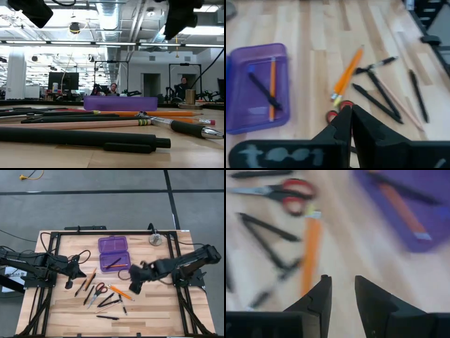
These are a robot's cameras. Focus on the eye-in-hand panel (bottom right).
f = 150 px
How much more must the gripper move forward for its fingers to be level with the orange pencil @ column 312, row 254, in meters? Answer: Estimated 0.166 meters.
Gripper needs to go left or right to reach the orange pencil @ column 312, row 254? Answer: Pretty sure it's left.
